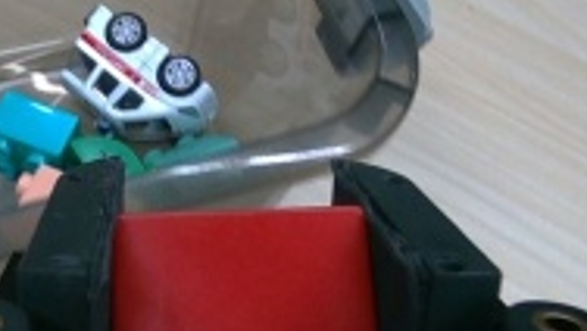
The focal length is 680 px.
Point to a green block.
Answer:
(107, 148)

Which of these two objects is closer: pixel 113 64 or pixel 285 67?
pixel 285 67

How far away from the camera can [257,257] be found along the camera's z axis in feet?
0.29

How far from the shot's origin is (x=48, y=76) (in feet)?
0.97

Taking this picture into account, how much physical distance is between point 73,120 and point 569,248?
222 millimetres

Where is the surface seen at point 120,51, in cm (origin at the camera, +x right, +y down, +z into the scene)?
(-6.8, -4.5, 26.0)

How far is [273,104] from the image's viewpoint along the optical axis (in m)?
0.25

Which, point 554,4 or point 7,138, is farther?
point 554,4

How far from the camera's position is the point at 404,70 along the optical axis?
0.18 meters

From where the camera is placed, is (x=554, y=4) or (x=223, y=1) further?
(x=554, y=4)

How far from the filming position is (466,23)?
37.5cm

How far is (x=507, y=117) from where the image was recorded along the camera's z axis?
1.149 feet

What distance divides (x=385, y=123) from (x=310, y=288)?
8.8 centimetres

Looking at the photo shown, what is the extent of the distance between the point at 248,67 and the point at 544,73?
0.580 ft

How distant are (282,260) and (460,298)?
0.02 metres

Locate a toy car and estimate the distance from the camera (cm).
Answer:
[135, 76], 26.0 cm

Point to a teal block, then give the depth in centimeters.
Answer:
[29,132], 24.5 centimeters

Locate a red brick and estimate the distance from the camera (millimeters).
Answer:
(245, 288), 86 millimeters

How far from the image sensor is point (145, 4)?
31.4 cm

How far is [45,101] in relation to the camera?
0.29m

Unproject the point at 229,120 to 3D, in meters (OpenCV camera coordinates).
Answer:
(-0.028, -0.019, 0.284)
